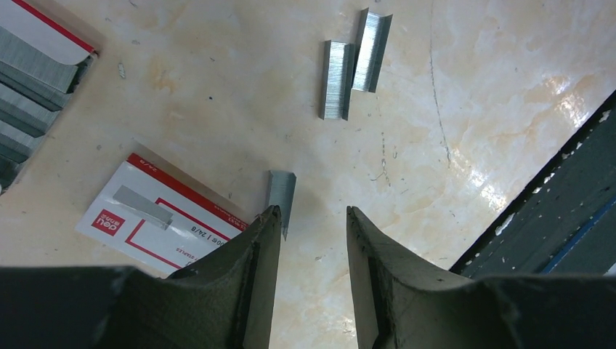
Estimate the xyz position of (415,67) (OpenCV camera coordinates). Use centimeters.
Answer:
(5.3, -5.5, 16.2)

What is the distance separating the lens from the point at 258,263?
3.37 inches

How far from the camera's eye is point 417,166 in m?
0.181

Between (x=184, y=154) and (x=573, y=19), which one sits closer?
(x=184, y=154)

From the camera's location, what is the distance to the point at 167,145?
5.65 inches

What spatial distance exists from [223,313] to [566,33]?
23.0cm

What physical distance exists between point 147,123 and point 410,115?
131 mm

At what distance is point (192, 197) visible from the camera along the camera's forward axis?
0.146 meters

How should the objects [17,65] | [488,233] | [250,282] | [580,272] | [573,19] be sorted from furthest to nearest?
[580,272], [488,233], [573,19], [17,65], [250,282]

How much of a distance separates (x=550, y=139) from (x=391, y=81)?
0.403ft

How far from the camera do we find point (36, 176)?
0.134 m

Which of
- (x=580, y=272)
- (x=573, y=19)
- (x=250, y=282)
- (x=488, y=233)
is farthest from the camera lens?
(x=580, y=272)

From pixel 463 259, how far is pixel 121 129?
0.715ft

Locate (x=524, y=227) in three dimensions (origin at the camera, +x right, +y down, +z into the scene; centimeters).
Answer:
(14.8, 3.7, 21.7)

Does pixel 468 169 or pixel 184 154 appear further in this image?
pixel 468 169

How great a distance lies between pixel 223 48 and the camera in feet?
0.449

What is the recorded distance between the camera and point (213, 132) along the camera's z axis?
147 mm

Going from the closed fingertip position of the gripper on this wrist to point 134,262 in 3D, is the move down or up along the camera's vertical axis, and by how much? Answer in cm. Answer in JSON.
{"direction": "down", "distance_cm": 2.6}

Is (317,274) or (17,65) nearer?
(17,65)

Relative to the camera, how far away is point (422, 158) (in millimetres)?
181

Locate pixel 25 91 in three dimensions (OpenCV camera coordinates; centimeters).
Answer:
(-11.3, -3.3, 12.2)

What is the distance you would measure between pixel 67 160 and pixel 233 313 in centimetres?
12.3

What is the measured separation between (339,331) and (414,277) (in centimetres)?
15.8

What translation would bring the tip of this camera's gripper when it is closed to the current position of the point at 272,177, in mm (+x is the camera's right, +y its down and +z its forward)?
(-21, -18, 10)

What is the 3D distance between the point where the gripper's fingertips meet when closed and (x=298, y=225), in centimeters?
2.7

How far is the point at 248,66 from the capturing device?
5.59 inches

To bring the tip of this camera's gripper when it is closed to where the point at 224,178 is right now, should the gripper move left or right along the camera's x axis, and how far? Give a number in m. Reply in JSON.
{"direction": "left", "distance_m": 0.044}
